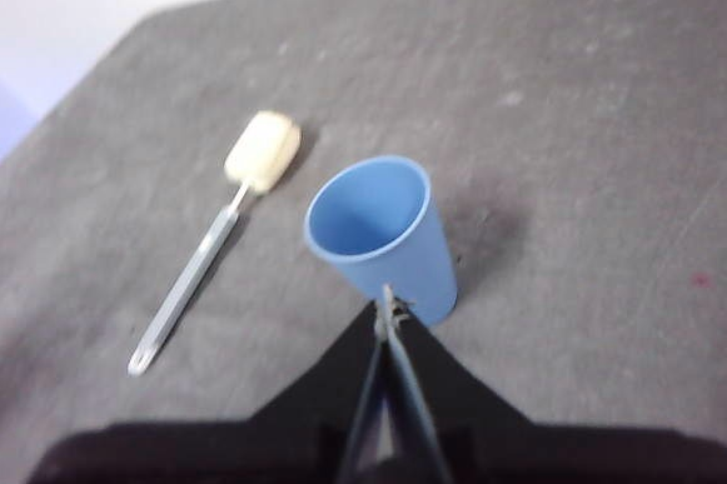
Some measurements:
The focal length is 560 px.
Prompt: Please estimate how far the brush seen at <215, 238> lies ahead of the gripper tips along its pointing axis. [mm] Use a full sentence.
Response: Ignoring sideways offset, the brush seen at <215, 238> is ahead of the fingertips along the gripper's pointing direction by 362 millimeters.

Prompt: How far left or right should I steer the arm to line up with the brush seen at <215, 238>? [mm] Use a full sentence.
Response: Measured left/right from the fingertips, the brush seen at <215, 238> sits 157 millimeters to the left.

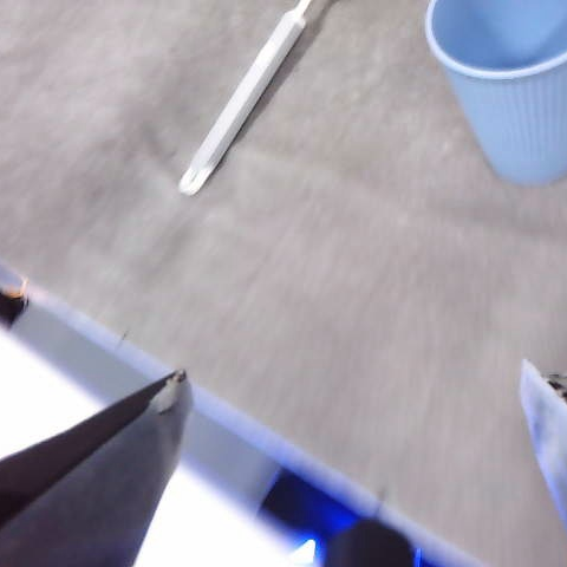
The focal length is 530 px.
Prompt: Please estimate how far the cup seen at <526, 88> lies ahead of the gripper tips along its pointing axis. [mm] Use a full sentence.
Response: Ignoring sideways offset, the cup seen at <526, 88> is ahead of the fingertips along the gripper's pointing direction by 119 millimeters.

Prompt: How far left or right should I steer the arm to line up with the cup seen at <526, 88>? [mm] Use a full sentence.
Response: Measured left/right from the fingertips, the cup seen at <526, 88> sits 69 millimeters to the right.

